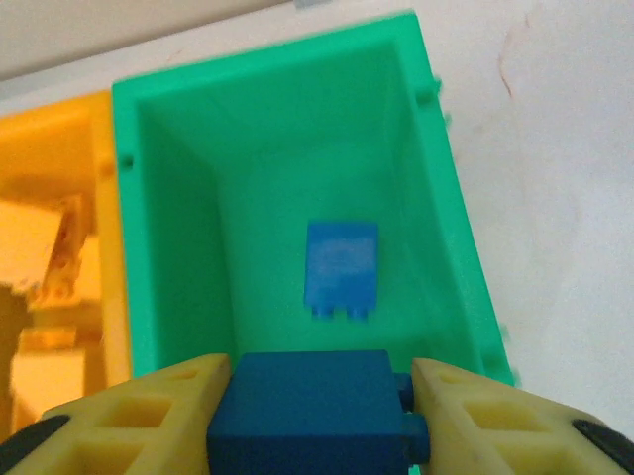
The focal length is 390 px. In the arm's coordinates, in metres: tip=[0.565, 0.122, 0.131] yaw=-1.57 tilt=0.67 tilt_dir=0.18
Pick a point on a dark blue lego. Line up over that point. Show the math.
Dark blue lego: pixel (307, 416)
Spot straight below the gripper: (320, 376)
Error right in the image ~ 0.000 m
Error up in the image ~ -0.004 m
Image right, in the arm's axes = (cos(yaw), sin(yaw)) = (cos(-1.57), sin(-1.57)) = (0.001, -1.000)
Image up, in the arm's axes = (-sin(yaw), cos(yaw)) = (1.000, 0.001)
Move = error right * image right + error up * image up = 0.000 * (0.001, -1.000) + (-0.004) * (1.000, 0.001) = (-0.004, 0.000) m
Goal = tip + move = (0.565, 0.122) + (-0.004, 0.000) = (0.561, 0.122) m
Distance to move = sqrt((-0.004)**2 + 0.000**2) = 0.004 m
Lined up before the move (within 0.02 m)? 0.004 < 0.02, so yes
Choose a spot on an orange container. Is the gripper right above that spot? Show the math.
Orange container: pixel (59, 148)
Spot straight below the gripper: (320, 376)
Error right in the image ~ -0.124 m
Error up in the image ~ 0.086 m
Image right, in the arm's axes = (cos(yaw), sin(yaw)) = (cos(-1.57), sin(-1.57)) = (0.001, -1.000)
Image up, in the arm's axes = (-sin(yaw), cos(yaw)) = (1.000, 0.001)
Move = error right * image right + error up * image up = -0.124 * (0.001, -1.000) + 0.086 * (1.000, 0.001) = (0.086, 0.124) m
Goal = tip + move = (0.565, 0.122) + (0.086, 0.124) = (0.651, 0.246) m
Distance to move = sqrt(0.086**2 + 0.124**2) = 0.151 m
Lined up (within 0.02 m)? 0.151 >= 0.02, so no
